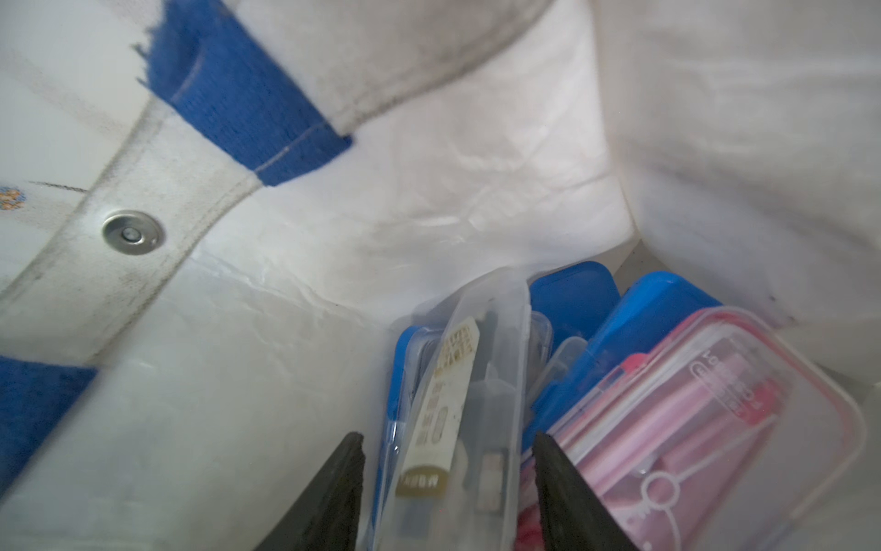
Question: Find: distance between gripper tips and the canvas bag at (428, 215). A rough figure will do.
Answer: ~7 cm

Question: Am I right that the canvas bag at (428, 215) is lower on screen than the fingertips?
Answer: no

